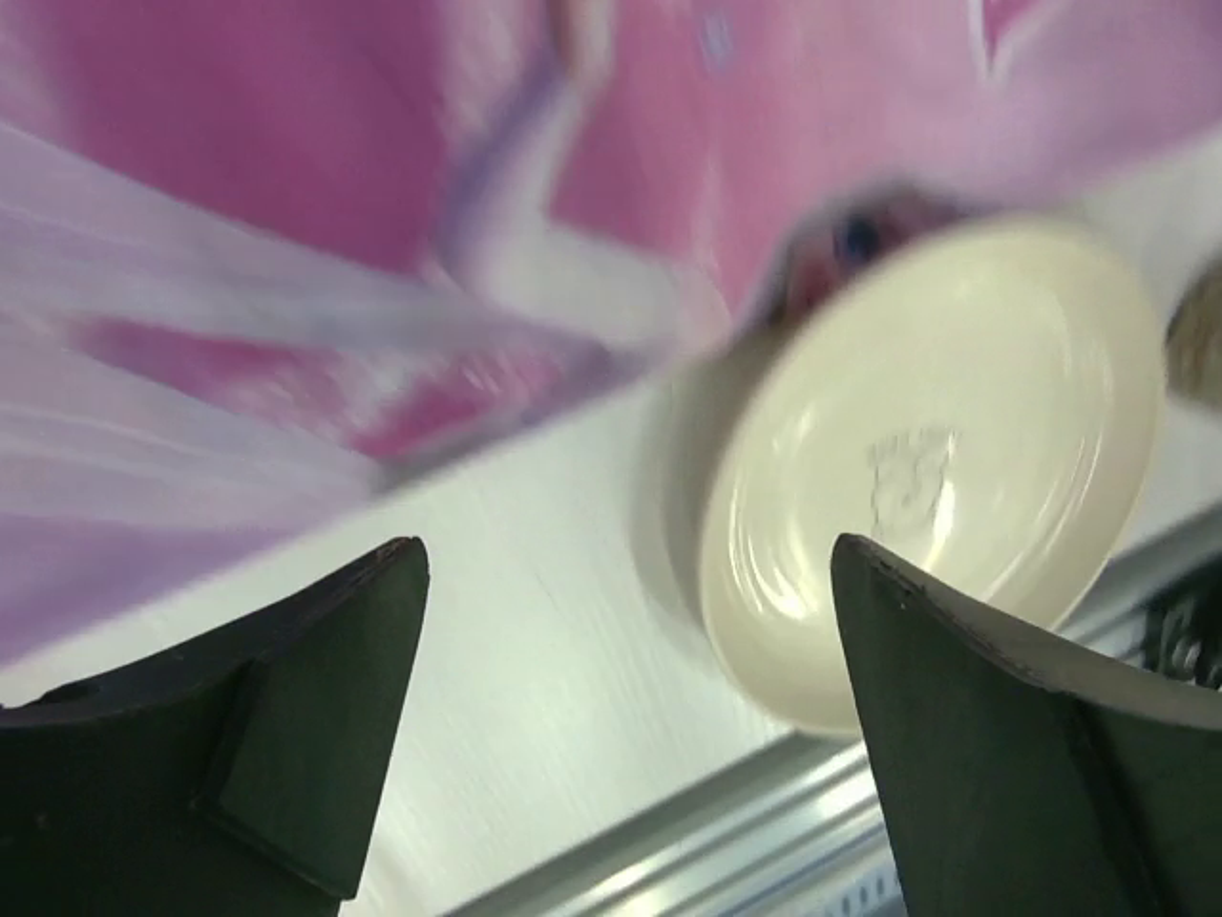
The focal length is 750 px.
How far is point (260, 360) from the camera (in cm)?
19.0
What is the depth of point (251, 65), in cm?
16.4
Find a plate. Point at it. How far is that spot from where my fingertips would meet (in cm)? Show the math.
Where the fingertips would meet: at (625, 555), depth ~ 14.9 cm
Plate: at (961, 411), depth ~ 28.4 cm
Ahead = object depth - fingertip depth = 28.4 - 14.9 = 13.5 cm
Right of the fingertips ~ 12.9 cm
Down from the fingertips ~ -3.7 cm
Total distance = sqrt(ahead**2 + right**2 + down**2) = sqrt(13.5**2 + 12.9**2 + (-3.7)**2) = 19.0 cm
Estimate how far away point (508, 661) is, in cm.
25.7
